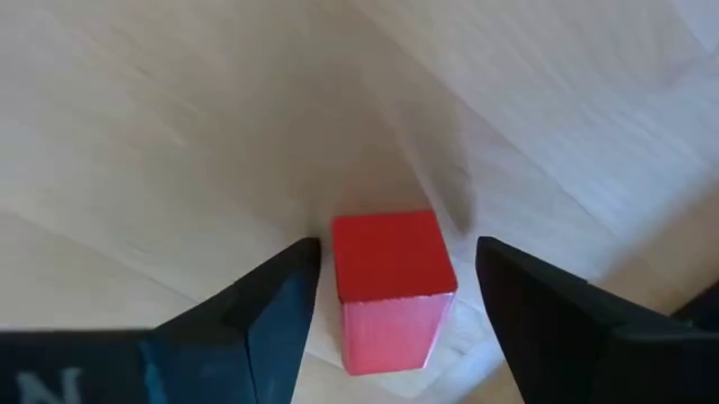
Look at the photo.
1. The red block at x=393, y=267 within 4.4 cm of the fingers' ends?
Yes.
